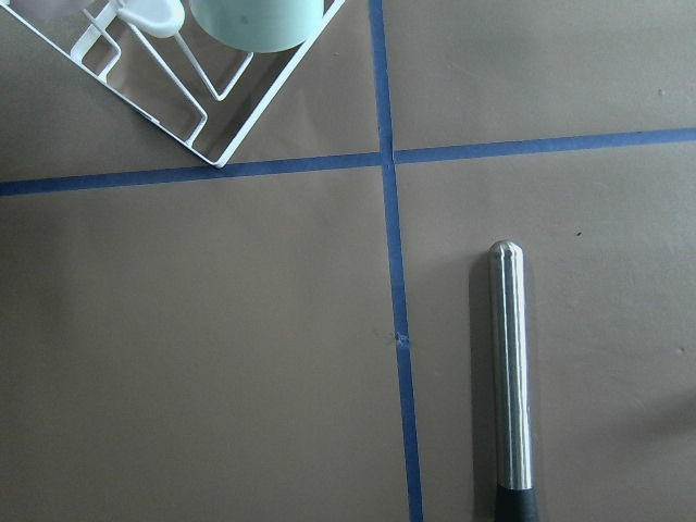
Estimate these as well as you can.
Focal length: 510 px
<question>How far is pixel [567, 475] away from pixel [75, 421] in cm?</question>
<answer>35.8</answer>
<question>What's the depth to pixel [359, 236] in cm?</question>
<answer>36.7</answer>
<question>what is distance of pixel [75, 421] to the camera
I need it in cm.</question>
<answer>36.2</answer>
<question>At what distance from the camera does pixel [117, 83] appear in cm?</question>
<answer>36.1</answer>
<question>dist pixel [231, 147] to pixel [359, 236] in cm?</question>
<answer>11.1</answer>
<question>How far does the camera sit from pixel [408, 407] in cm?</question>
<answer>36.7</answer>
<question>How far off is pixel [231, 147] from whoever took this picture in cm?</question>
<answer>36.1</answer>
